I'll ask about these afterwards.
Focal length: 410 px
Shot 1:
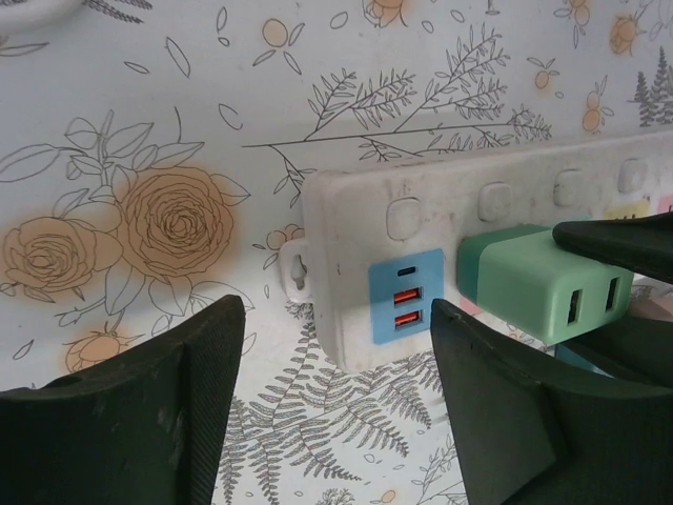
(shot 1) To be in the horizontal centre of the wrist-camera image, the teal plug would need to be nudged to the left.
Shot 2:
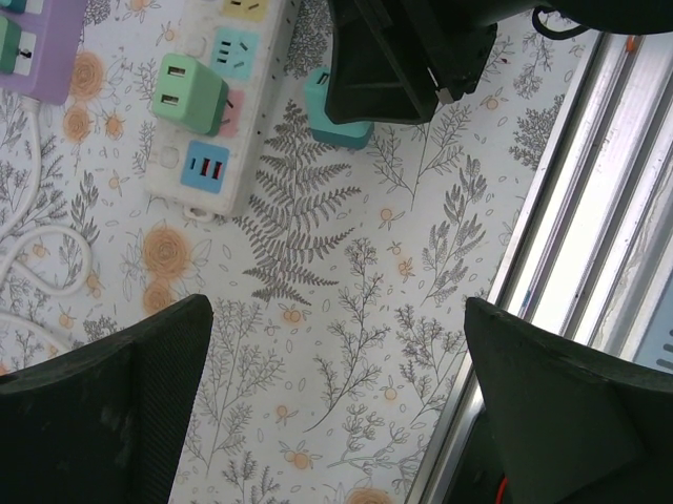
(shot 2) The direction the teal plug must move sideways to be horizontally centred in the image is right.
